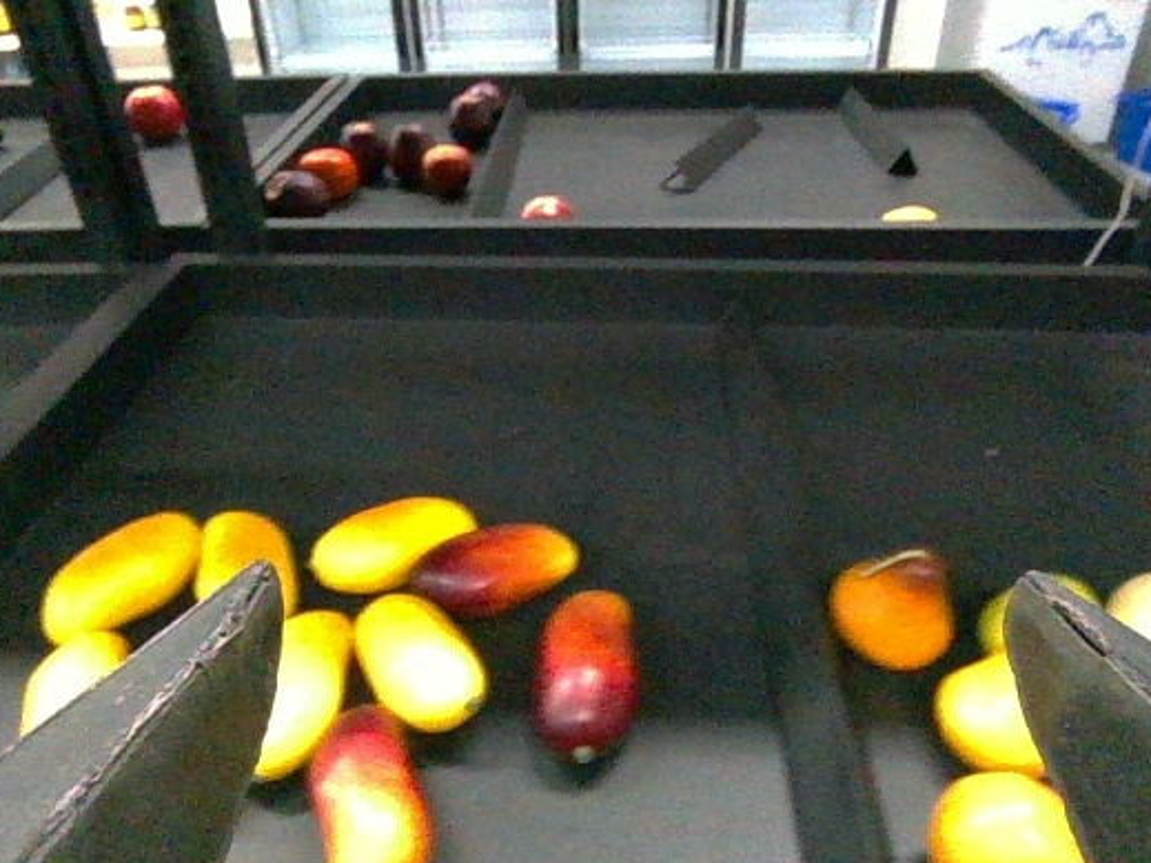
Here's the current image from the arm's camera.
Before the grasp: does the orange at pixel (892, 611) fit within a 20 centimeters grip aperture?
Answer:
Yes
